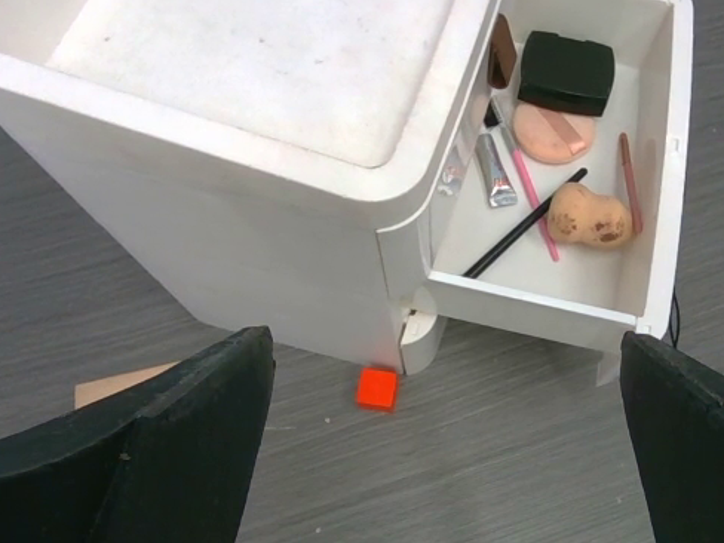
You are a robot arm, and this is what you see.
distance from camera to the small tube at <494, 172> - 0.42 metres
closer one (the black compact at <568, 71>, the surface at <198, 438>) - The surface at <198, 438>
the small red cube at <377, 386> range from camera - 0.45 metres
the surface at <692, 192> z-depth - 0.51 metres
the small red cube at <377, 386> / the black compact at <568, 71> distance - 0.26 metres
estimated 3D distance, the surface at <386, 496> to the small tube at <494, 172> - 0.23 metres
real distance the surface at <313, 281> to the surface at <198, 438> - 0.23 metres
